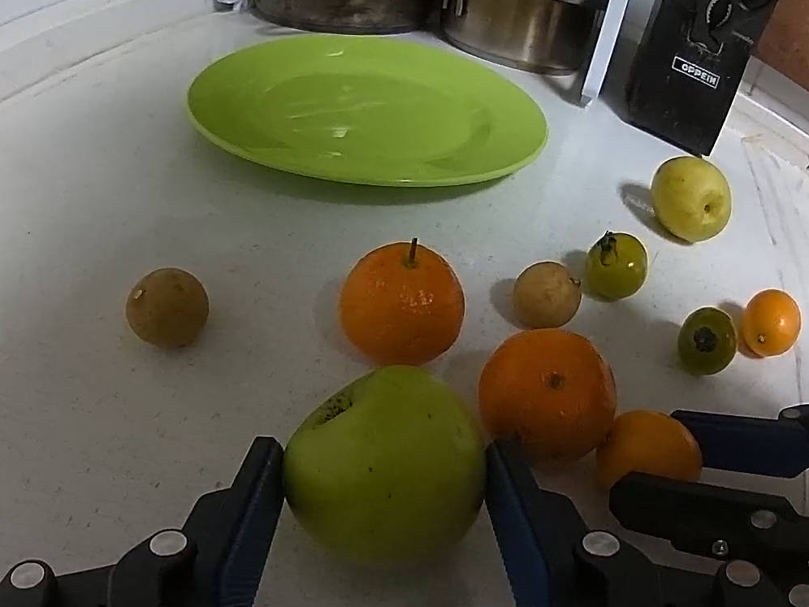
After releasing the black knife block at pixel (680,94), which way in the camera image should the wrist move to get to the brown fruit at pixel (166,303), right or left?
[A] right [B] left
B
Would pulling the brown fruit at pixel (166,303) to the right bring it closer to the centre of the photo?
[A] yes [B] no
A
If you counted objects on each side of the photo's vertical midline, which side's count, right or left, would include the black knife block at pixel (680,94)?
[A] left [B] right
B
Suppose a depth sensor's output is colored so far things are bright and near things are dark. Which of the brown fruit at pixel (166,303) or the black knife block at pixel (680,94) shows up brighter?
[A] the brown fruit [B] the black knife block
B
